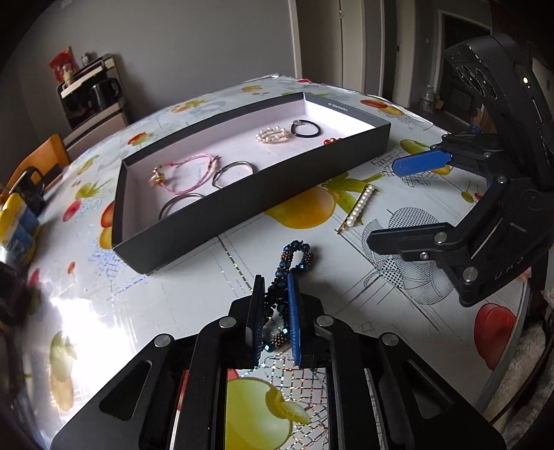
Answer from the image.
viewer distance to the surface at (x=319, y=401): 87 mm
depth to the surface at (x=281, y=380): 97 mm
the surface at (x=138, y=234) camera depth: 124 mm
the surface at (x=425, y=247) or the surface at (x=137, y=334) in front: the surface at (x=425, y=247)
